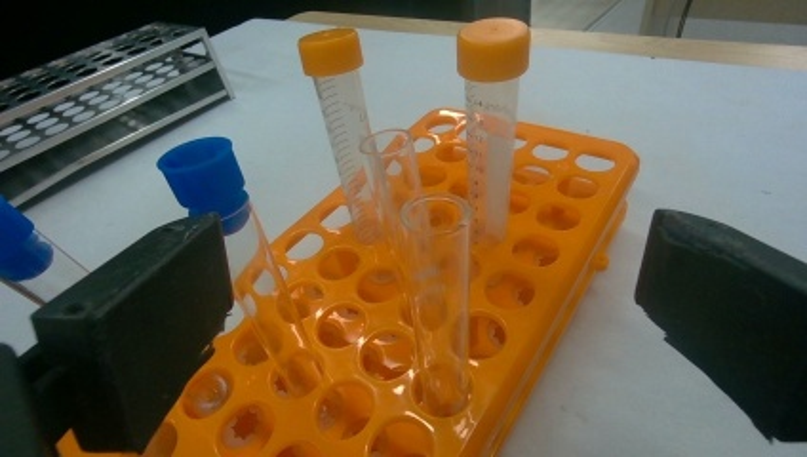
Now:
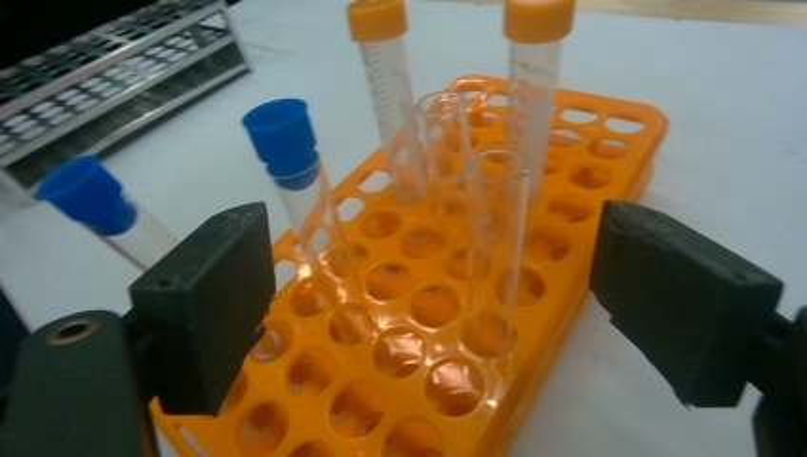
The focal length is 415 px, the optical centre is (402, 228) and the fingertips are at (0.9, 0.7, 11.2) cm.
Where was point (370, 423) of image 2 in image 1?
out of view
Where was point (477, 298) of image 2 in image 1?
[429, 350]
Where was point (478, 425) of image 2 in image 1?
out of view
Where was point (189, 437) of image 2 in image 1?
out of view
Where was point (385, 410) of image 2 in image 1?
out of view
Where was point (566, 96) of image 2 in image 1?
[538, 132]
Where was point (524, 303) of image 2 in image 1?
[482, 354]
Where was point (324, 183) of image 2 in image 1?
[258, 226]
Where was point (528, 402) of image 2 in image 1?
out of view
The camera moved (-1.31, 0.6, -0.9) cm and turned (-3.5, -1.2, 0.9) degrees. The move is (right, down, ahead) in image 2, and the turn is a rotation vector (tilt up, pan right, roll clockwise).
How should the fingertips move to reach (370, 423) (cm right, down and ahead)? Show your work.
Same point in image 1: out of view, so can't triangulate
Estimated depth ≈ 13.4 cm
Right of the camera = (x - centre x) * depth / focal length = (370 - 402) * 13.4 / 415 = -1.0 cm
Down from the camera = (y - centre y) * depth / focal length = (423 - 228) * 13.4 / 415 = 6.3 cm
From the fingertips = (right, down, depth) - fingertips = (-1.0, 6.3, 13.4) - (0.9, 0.7, 11.2) = (-1.9, 5.6, 2.2) cm
Between the fingers? no
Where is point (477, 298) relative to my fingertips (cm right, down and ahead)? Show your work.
Same point in image 1: (429, 350)
Lens distortion: small
With the camera's turn undone = (429, 350) rotated by (3.5, 1.2, -0.9) degrees = (439, 323)
Disparity in x = 439 - 477 = -38 px
Pixels from centre = 439 - 402 = 37 px
Depth = (focal length * move right - pixels from centre * move ahead) / disparity = (415 * (-1.31) - 37 * (-0.9)) / (-38) = (-543.65 - (-33.3)) / (-38) = -510.35 / (-38) = 13.4 cm
Right of the camera = (x - centre x) * depth / focal length = (477 - 402) * 13.4 / 415 = 2.4 cm
Down from the camera = (y - centre y) * depth / focal length = (298 - 228) * 13.4 / 415 = 2.3 cm
From the fingertips = (right, down, depth) - fingertips = (2.4, 2.3, 13.4) - (0.9, 0.7, 11.2) = (1.5, 1.6, 2.2) cm
Between the fingers? no
